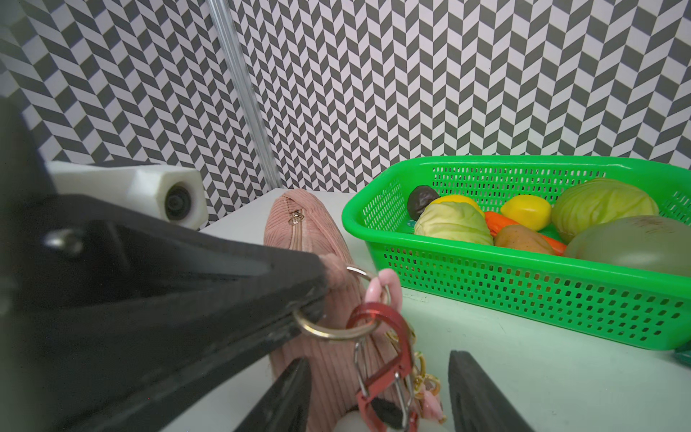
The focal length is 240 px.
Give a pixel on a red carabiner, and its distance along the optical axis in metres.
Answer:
(373, 313), 0.078 metres

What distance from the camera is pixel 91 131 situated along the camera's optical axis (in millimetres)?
407

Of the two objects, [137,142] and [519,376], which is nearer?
[519,376]

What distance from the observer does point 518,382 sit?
20.4cm

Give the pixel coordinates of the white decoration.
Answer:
[349,424]

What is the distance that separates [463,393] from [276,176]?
2.402 feet

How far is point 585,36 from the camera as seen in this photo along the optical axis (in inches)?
13.80

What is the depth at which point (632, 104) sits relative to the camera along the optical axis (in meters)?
0.361

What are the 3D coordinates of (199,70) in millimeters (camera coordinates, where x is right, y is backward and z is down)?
(-349, -535, -315)

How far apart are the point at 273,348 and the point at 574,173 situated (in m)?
0.427

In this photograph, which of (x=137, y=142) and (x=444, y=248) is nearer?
(x=444, y=248)

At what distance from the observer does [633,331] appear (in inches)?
7.93

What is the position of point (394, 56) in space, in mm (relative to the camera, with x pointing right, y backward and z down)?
(75, -459, -294)

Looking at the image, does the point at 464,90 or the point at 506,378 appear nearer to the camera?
the point at 506,378

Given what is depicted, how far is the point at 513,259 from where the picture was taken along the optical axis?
19.6 cm

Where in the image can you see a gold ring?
(322, 331)

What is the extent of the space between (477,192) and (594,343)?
239 mm

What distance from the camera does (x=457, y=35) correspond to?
0.410 metres

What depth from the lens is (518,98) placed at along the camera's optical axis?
0.415 metres

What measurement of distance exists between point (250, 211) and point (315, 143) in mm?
237
